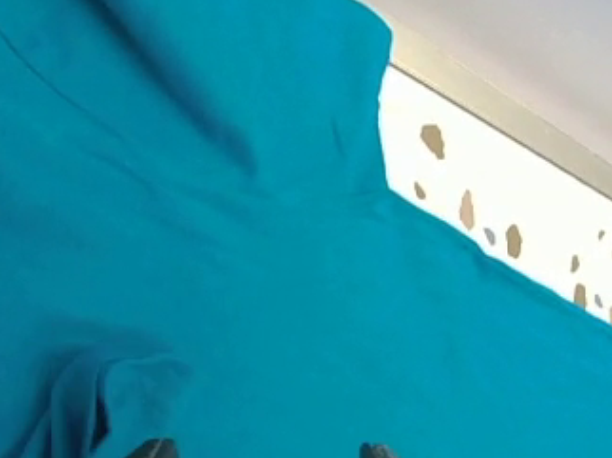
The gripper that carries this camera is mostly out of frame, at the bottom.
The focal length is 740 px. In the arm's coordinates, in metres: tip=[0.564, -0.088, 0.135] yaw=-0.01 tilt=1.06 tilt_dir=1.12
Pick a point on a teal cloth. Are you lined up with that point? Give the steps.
Teal cloth: pixel (38, 192)
Spot straight below the gripper: (64, 427)
Offset right in the picture ≈ -0.009 m
Offset up in the picture ≈ 0.076 m
Picture right, in the arm's axes = (cos(yaw), sin(yaw)) = (cos(-0.01), sin(-0.01)) = (1.000, -0.010)
Picture up, in the arm's axes = (-sin(yaw), cos(yaw)) = (0.010, 1.000)
Move = offset right * picture right + offset up * picture up = -0.009 * (1.000, -0.010) + 0.076 * (0.010, 1.000) = (-0.008, 0.076) m
New position = tip + move = (0.564, -0.088) + (-0.008, 0.076) = (0.556, -0.012) m
Length of the move = sqrt((-0.008)^2 + 0.076^2) = 0.076 m
Lined up (within 0.02 m)? 0.076 >= 0.02, so no
